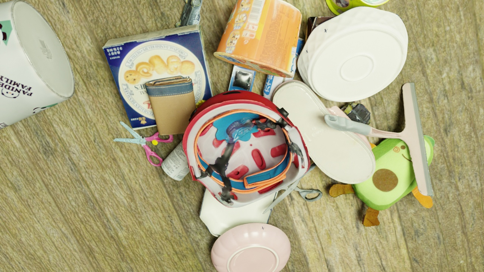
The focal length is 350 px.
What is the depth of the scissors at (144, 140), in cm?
76.5
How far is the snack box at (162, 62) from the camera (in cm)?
68.9
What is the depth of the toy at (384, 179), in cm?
76.5
